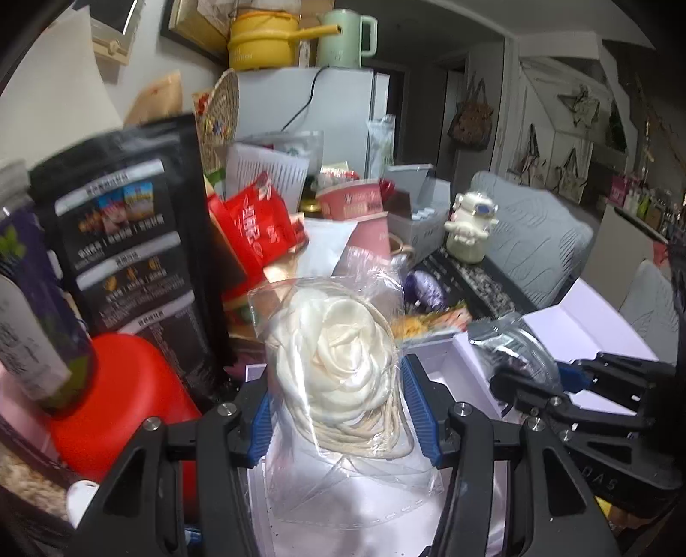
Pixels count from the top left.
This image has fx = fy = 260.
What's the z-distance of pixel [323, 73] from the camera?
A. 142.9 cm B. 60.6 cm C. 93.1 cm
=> B
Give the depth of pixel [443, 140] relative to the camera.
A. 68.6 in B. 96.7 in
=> B
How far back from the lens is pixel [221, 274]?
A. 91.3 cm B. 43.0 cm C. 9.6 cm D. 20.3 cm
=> D
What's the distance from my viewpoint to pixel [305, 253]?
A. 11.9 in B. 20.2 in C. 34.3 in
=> A
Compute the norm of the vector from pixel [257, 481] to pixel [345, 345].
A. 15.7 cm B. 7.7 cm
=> A
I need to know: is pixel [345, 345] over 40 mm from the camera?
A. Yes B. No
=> A
